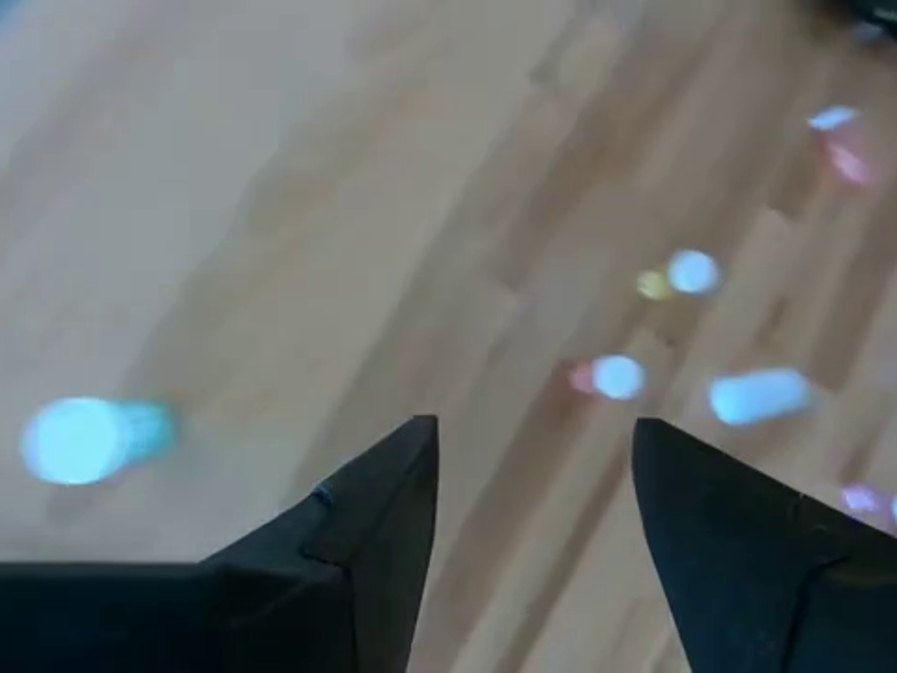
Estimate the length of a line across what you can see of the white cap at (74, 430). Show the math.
Real size: about 2.5 cm
Opposite edges: (74, 400), (74, 483)
Size in pixels = 483 - 400 = 83 px
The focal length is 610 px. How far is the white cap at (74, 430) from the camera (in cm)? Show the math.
Depth = focal length * real size / size in pixels = 610 * 2.5 / 83 = 18.4 cm
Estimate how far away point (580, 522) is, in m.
0.427
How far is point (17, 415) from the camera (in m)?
0.233
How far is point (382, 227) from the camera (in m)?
0.265
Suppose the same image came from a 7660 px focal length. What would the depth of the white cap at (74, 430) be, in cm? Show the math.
Depth = focal length * real size / size in pixels = 7660 * 2.5 / 83 = 230.7 cm
